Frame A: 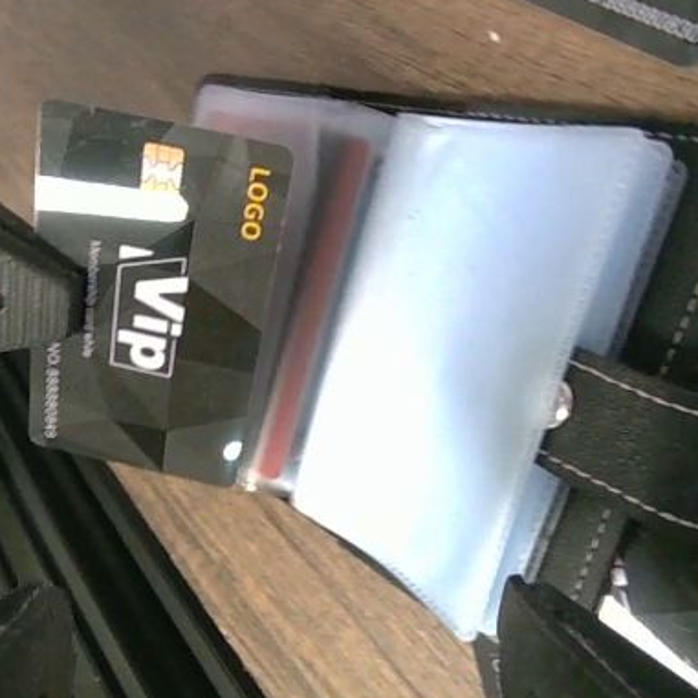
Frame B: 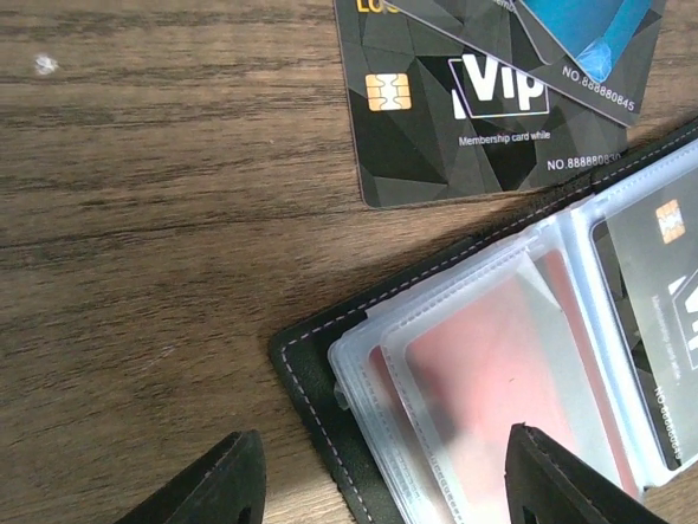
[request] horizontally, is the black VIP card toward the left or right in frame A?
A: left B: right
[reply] A
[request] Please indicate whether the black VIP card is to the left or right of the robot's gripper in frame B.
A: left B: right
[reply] B
